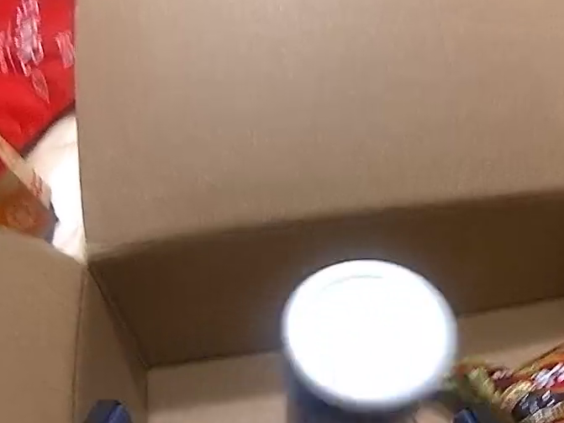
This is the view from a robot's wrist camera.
Imagine wiping the image blank with a sideways stroke beginning at the left border. Does the white lid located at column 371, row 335 vanish ahead of the centre point?

No

Does the white lid appear somewhere other than left of the photo's centre?

Yes

